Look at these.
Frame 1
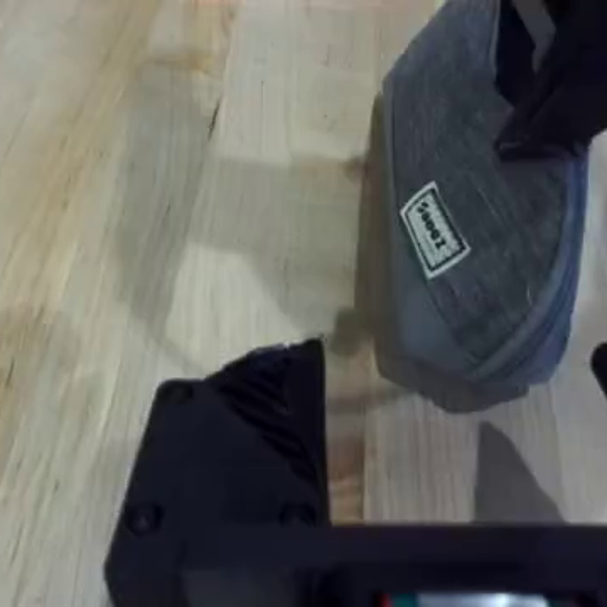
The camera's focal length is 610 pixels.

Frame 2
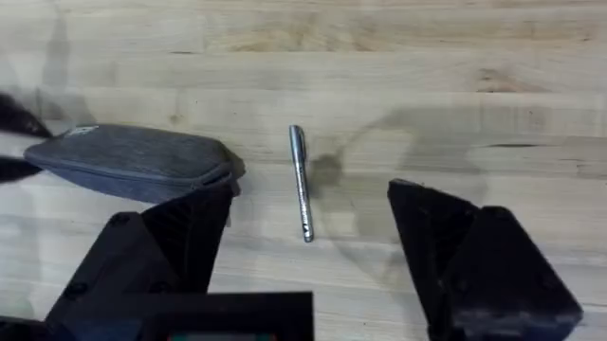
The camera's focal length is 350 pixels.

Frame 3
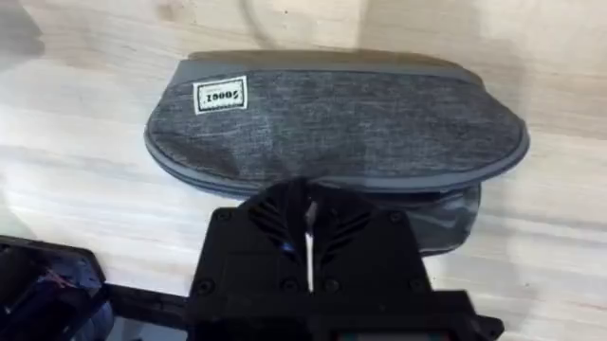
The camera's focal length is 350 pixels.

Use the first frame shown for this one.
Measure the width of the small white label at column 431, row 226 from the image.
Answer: Approx. 1.7 centimeters.
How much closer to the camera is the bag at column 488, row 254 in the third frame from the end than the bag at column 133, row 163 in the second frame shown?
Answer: 13.7 centimeters.
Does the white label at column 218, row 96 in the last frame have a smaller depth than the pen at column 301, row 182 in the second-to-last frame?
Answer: Yep.
